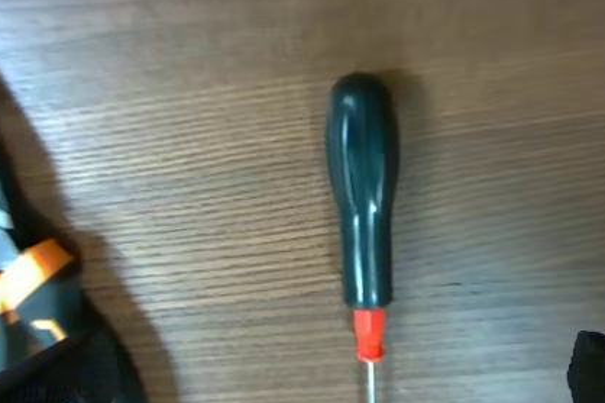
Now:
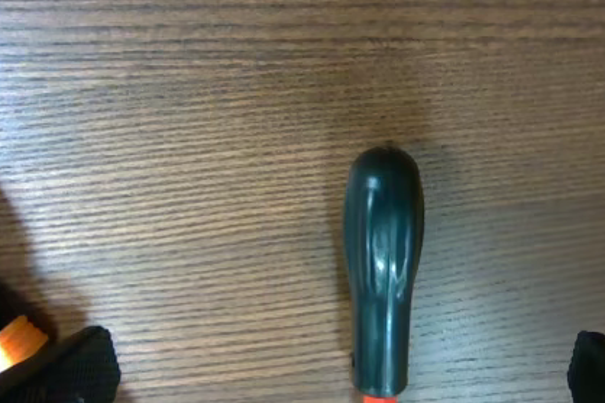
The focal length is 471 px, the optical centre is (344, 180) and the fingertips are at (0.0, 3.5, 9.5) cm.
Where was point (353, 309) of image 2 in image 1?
[340, 233]
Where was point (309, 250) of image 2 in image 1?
[299, 176]
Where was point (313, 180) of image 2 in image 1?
[300, 111]
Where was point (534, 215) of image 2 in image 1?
[505, 141]
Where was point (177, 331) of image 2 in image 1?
[185, 255]
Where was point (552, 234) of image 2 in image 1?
[522, 159]
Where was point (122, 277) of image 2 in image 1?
[135, 204]
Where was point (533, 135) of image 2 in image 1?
[502, 64]
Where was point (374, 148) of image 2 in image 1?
[350, 75]
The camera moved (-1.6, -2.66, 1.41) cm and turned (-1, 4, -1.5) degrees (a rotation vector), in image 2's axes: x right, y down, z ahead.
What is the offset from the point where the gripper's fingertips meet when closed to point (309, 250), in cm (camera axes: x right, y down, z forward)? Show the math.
Match in image 1: (299, 176)
Lens distortion: small
Corrected for the turn = (299, 176) rotated by (1, -4, 1.5) degrees = (266, 166)
Disparity in y = 166 - 250 = -84 px
Pixels from centre = 166 - 180 = -14 px
Depth = (focal length * move down - pixels from centre * move ahead) / disparity = (471 * (-2.66) - (-14) * 1.41) / (-84) = (-1252.86 - (-19.74)) / (-84) = -1233.12 / (-84) = 14.7 cm
Right of the camera = (x - centre x) * depth / focal length = (309 - 344) * 14.7 / 471 = -1.1 cm
Down from the camera = (y - centre y) * depth / focal length = (250 - 180) * 14.7 / 471 = 2.2 cm
From the fingertips = (right, down, depth) - fingertips = (-1.1, 2.2, 14.7) - (0.0, 3.5, 9.5) = (-1.1, -1.3, 5.2) cm
Would closing now pinch that exact spot? no
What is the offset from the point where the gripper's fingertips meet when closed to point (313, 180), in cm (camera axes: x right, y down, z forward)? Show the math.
Match in image 1: (300, 111)
Lens distortion: small
Corrected for the turn = (300, 111) rotated by (1, -4, 1.5) degrees = (268, 100)
Disparity in y = 100 - 180 = -80 px
Pixels from centre = 100 - 180 = -80 px
Depth = (focal length * move down - pixels from centre * move ahead) / disparity = (471 * (-2.66) - (-80) * 1.41) / (-80) = (-1252.86 - (-112.8)) / (-80) = -1140.06 / (-80) = 14.3 cm
Right of the camera = (x - centre x) * depth / focal length = (313 - 344) * 14.3 / 471 = -0.9 cm
Down from the camera = (y - centre y) * depth / focal length = (180 - 180) * 14.3 / 471 = 0.0 cm
From the fingertips = (right, down, depth) - fingertips = (-0.9, 0.0, 14.3) - (0.0, 3.5, 9.5) = (-0.9, -3.5, 4.8) cm
Would closing now pinch that exact spot? no
